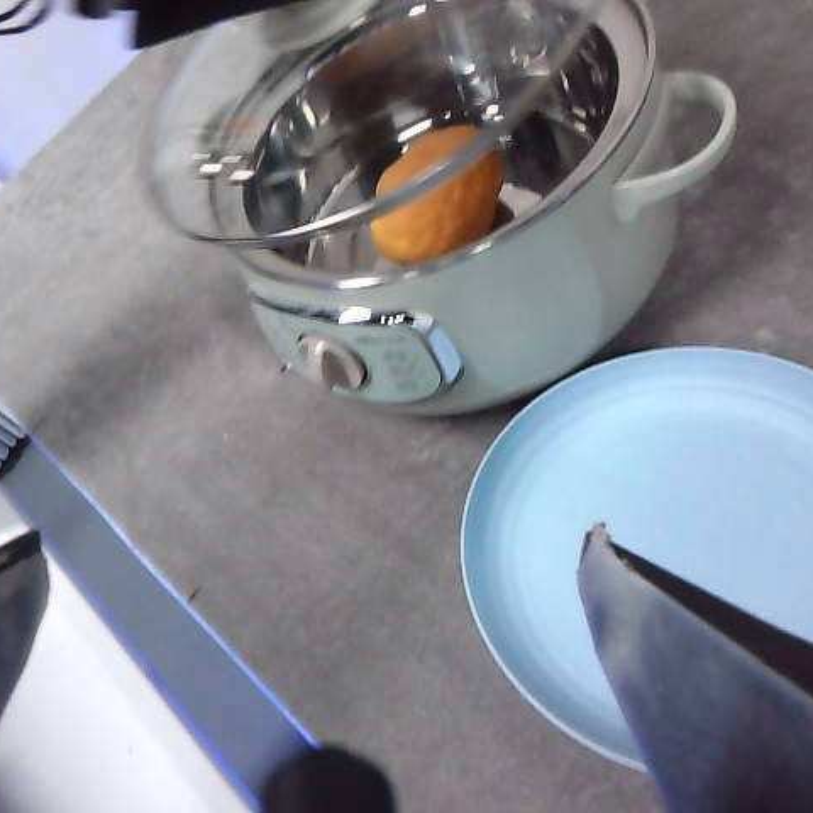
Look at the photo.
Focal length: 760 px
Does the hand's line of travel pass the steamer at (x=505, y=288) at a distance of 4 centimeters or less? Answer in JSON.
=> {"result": false}
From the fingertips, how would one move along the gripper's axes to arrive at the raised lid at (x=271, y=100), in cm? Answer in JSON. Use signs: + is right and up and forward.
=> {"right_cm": -2.7, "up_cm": 7.6, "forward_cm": 39.3}
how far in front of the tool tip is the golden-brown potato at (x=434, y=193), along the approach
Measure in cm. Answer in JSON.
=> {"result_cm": 29.8}
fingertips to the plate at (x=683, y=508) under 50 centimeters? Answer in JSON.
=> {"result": true}
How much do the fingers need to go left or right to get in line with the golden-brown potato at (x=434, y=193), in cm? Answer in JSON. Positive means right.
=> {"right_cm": 6.2}
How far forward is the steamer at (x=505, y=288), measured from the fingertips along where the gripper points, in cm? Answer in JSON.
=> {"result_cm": 22.9}
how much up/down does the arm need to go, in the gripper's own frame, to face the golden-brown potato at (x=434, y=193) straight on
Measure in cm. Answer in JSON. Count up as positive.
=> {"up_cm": 3.0}
